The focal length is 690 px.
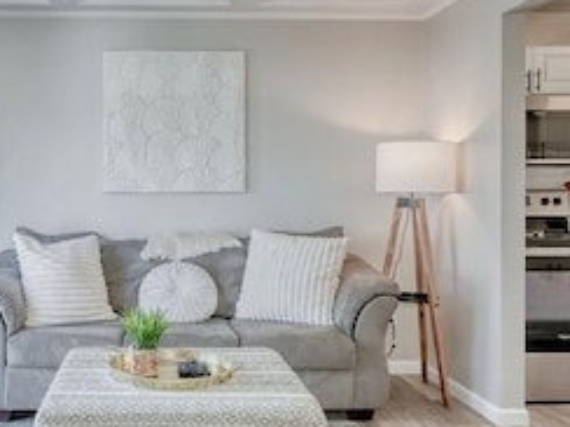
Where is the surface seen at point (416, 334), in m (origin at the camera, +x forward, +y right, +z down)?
(4.97, 0.85, 0.82)

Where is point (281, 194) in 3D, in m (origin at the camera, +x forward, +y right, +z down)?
(4.79, -0.05, -0.13)

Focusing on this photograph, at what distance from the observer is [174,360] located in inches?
112

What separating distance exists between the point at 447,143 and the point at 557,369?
145cm

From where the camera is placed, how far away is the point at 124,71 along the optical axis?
4.50 meters

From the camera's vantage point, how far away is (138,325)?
2.78m

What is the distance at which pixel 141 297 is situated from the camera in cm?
402

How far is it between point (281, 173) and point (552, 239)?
1.68 m

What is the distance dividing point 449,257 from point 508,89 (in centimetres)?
115

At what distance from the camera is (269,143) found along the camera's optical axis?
188 inches

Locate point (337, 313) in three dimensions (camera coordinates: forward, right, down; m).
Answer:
(3.97, 0.26, 0.55)

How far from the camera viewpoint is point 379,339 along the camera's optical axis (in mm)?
3922

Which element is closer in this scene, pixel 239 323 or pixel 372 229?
pixel 239 323

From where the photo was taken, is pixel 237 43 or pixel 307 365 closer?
pixel 307 365

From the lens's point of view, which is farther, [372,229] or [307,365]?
[372,229]

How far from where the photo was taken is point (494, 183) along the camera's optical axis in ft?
13.2

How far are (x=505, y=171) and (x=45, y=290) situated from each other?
8.52 feet

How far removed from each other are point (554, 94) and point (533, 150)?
14.0 inches

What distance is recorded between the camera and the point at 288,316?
402 centimetres

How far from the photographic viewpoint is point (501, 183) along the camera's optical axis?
395 centimetres

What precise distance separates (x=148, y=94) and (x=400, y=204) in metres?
1.80
